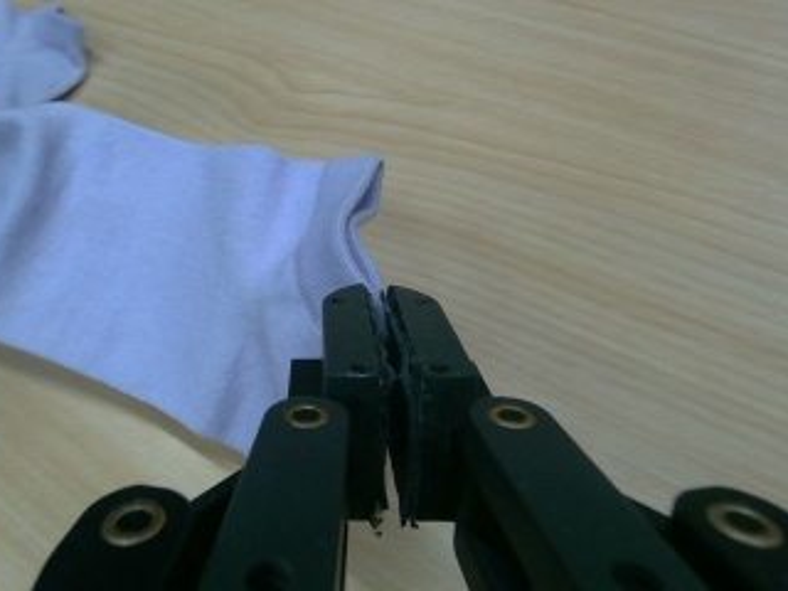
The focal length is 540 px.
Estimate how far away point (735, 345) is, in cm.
15.4
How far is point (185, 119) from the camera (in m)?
0.240
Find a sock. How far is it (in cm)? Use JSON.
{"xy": [139, 252], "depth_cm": 17.6}
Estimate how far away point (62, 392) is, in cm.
17.7
